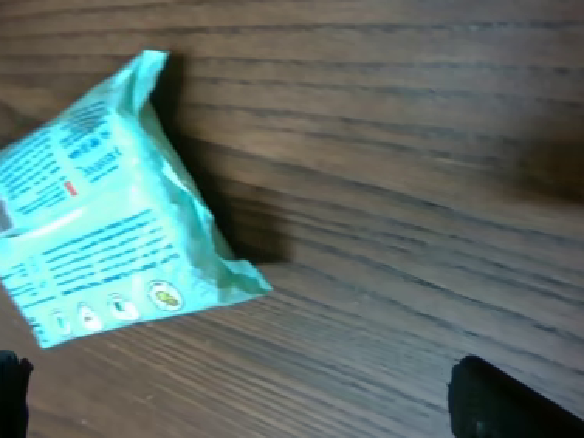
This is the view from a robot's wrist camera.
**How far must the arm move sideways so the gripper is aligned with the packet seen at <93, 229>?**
My estimate is 5.0 cm left.

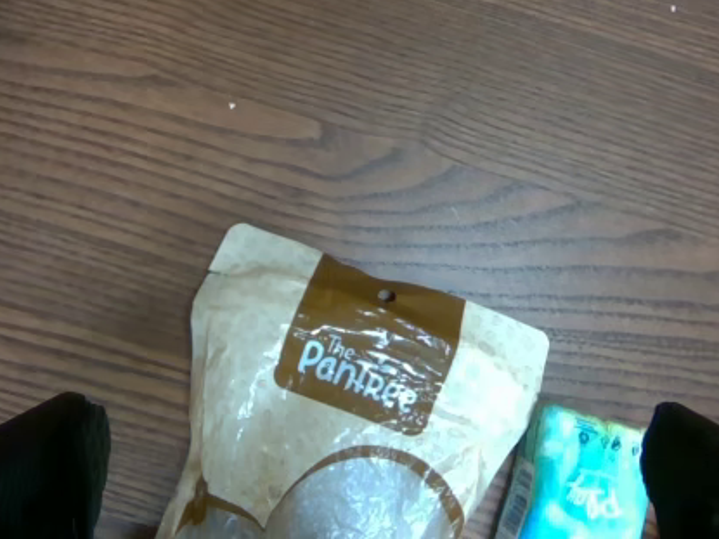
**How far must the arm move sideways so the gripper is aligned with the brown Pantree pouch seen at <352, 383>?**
My estimate is 0.7 cm left.

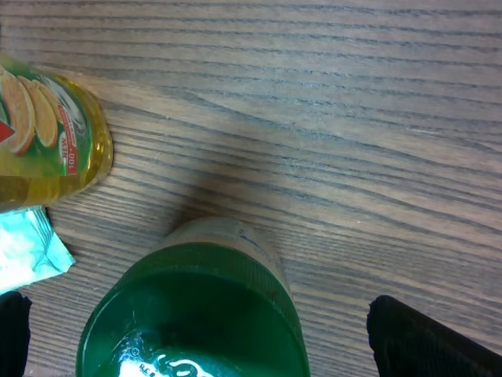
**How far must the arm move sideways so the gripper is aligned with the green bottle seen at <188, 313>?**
My estimate is 0.5 cm left.

